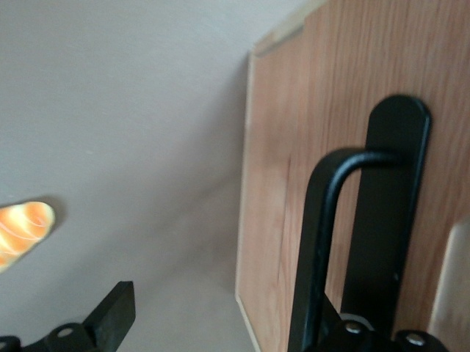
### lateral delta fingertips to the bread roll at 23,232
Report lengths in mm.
To line the gripper up with the bread roll at 23,232, it needs to move 213 millimetres to the left.

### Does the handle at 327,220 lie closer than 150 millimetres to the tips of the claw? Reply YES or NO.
YES

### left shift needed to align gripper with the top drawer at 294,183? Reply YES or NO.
NO

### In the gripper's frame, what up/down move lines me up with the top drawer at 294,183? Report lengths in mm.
In the gripper frame, the vertical correction needed to align with the top drawer at 294,183 is 39 millimetres up.

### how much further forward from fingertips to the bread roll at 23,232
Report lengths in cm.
Measured along the approach axis, the fingertips are short of the bread roll at 23,232 by 13 centimetres.

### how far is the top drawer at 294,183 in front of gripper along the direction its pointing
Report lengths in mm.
The remaining forward travel before the fingers are even with the top drawer at 294,183 is 70 millimetres.

